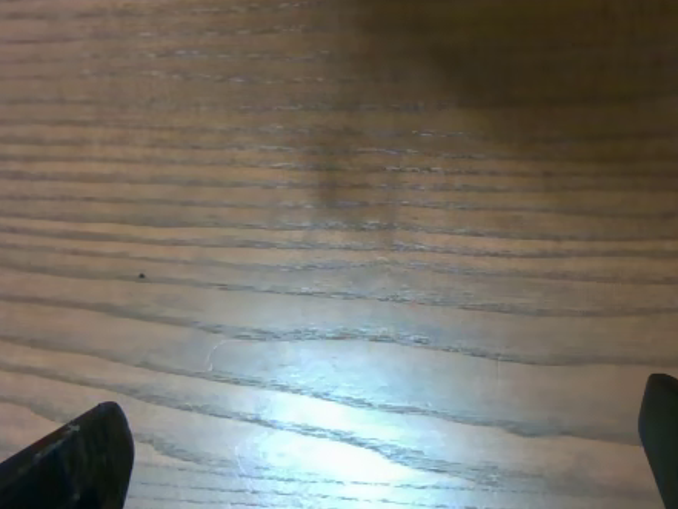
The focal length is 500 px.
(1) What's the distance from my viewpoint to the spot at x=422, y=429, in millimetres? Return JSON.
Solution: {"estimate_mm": 174}
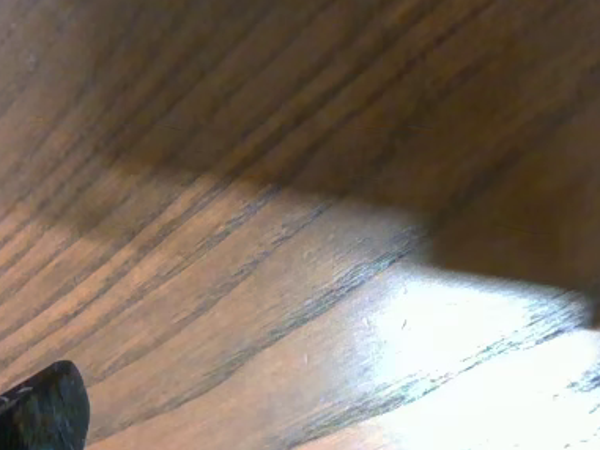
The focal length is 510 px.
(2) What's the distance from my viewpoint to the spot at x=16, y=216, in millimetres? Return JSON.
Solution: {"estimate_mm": 134}
